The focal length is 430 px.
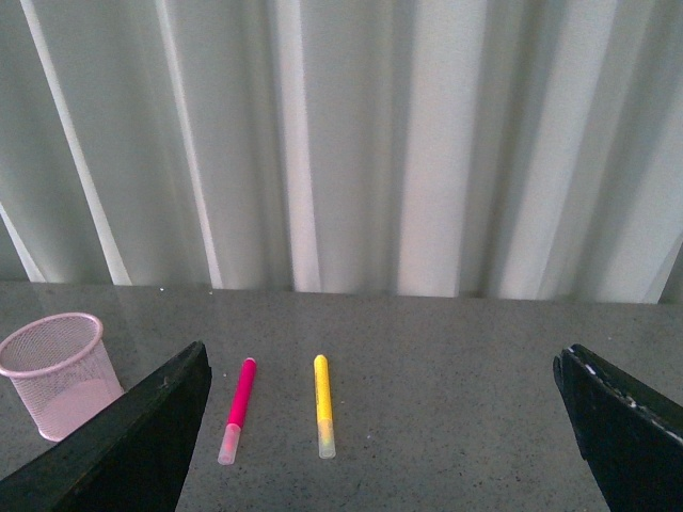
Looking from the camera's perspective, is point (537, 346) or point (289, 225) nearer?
point (537, 346)

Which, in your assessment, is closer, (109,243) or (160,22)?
(160,22)

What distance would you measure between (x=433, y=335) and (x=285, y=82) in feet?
1.219

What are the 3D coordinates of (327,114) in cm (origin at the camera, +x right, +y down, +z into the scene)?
(-1.8, -18.1, 52.3)

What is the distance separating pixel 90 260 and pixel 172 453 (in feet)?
2.439

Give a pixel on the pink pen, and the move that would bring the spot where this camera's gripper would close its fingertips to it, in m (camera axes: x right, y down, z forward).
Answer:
(237,408), offset (-0.117, 0.132, 0.344)

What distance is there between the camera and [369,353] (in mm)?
534

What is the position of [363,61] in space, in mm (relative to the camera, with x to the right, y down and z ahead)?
(26, -242, 511)

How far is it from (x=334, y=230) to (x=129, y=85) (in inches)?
13.12

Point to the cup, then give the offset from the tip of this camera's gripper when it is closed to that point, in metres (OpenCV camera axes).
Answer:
[60, 373], offset (-0.258, 0.078, 0.274)

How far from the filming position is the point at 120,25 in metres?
0.517

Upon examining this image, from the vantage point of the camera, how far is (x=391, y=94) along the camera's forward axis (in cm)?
53.9

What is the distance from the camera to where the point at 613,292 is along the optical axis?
2.102 feet

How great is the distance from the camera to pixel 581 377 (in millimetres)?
90

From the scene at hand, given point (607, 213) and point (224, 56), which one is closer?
point (224, 56)

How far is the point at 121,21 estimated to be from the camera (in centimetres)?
51.6

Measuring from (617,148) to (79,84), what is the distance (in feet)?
2.290

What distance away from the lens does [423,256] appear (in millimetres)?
624

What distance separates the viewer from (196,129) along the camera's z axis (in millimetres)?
536
